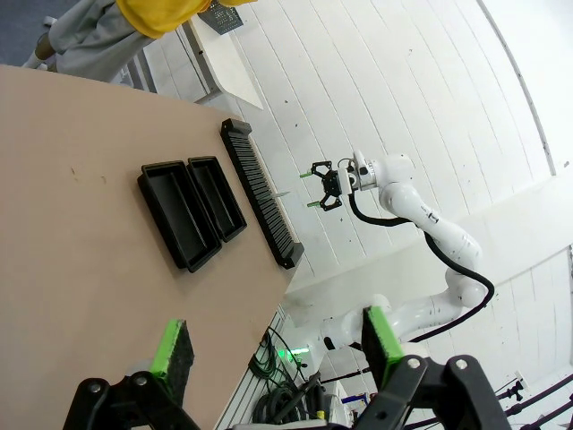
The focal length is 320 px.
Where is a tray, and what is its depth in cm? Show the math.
Location: (180, 214)
Endpoints: (156, 164), (203, 264)
Apparent size = sqrt((203 - 156)^2 + (264 - 164)^2) = 110 px
Actual size: about 18.9 cm
Depth = focal length * actual size / apparent size = 320 * 18.9 / 110 = 55.0 cm
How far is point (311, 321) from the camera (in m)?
2.253
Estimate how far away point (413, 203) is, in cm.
84.8
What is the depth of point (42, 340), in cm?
24.1
